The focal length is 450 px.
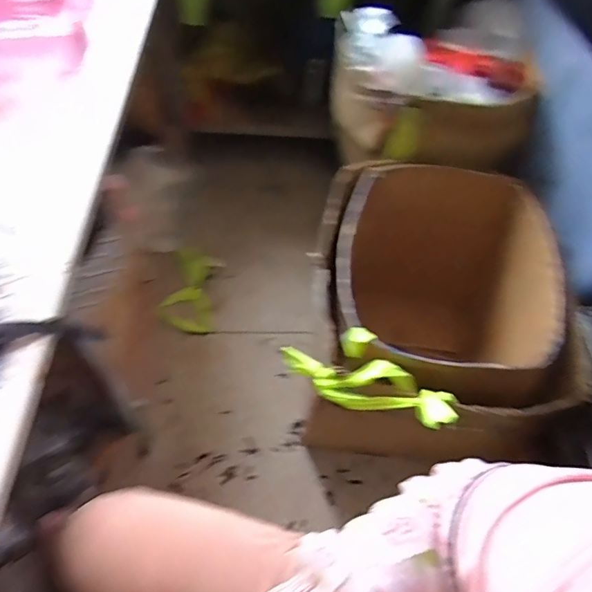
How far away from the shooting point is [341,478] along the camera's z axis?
1146 millimetres

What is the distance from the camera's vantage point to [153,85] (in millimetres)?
1356

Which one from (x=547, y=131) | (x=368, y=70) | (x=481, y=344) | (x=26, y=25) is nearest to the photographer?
(x=26, y=25)

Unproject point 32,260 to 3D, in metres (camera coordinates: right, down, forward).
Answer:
(-0.317, -0.043, 0.547)

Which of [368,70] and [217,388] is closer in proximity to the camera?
[368,70]

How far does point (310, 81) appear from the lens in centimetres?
154.2

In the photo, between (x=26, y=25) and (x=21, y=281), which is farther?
(x=26, y=25)

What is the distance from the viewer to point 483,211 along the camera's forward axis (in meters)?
1.106

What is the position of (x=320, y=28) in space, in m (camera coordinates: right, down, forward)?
(0.082, -0.893, 1.510)

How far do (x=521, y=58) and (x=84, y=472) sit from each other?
1337 mm

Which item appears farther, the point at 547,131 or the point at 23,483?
the point at 547,131

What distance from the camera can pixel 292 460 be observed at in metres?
1.139

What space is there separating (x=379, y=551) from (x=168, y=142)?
56.35 inches

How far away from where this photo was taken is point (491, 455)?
100.3cm

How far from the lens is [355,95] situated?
105.6 centimetres

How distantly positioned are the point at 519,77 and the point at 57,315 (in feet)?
3.683

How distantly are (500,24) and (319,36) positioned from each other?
0.629 meters

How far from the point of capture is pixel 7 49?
70.3 centimetres

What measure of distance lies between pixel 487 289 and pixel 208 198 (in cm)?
98.7

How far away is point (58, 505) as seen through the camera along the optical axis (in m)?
0.864

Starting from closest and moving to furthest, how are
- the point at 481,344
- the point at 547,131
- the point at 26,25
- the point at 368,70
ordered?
the point at 26,25
the point at 368,70
the point at 547,131
the point at 481,344

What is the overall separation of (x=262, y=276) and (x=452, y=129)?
2.401ft

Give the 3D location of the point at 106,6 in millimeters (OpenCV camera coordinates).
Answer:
(-375, -573, 901)
